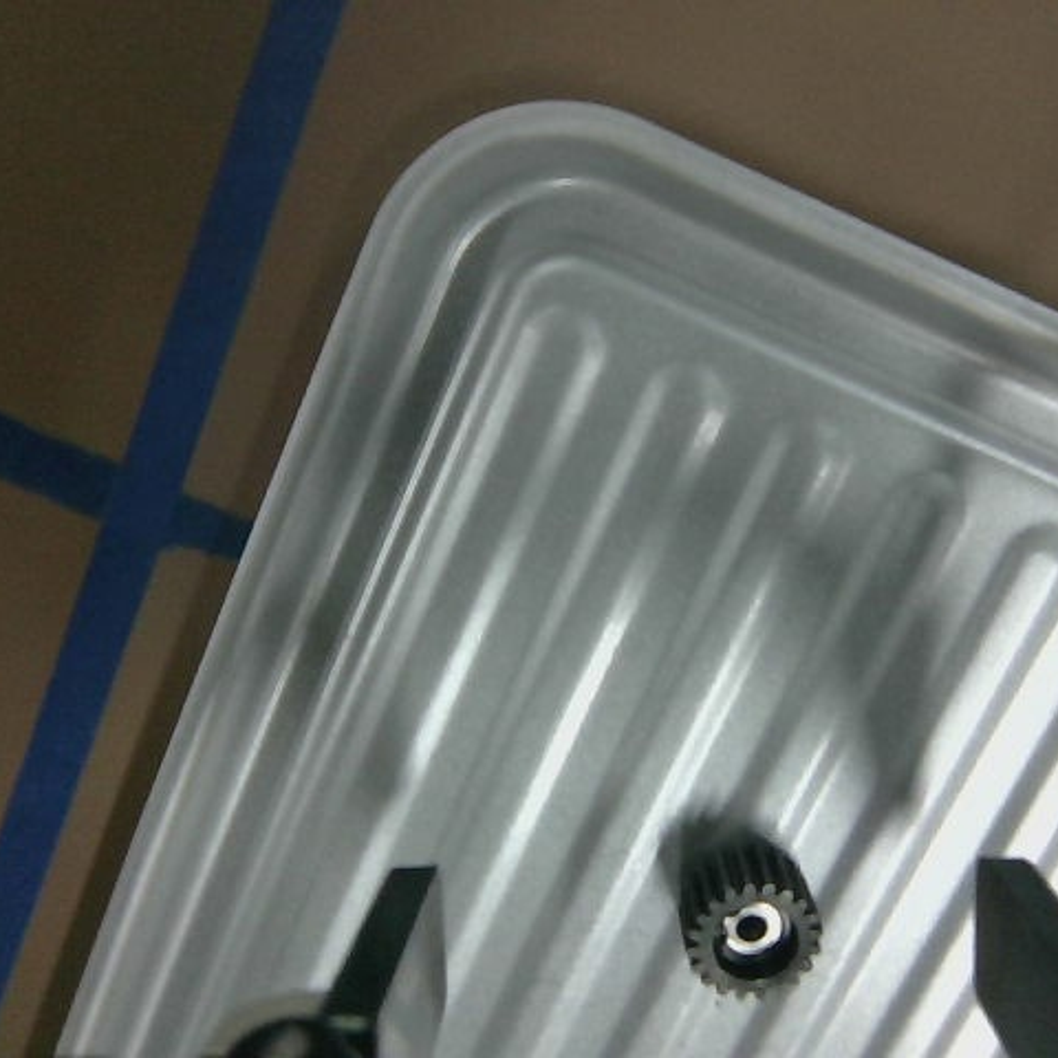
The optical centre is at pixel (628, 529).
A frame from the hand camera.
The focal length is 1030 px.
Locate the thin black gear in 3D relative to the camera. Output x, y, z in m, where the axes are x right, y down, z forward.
0.018, 0.054, 0.157
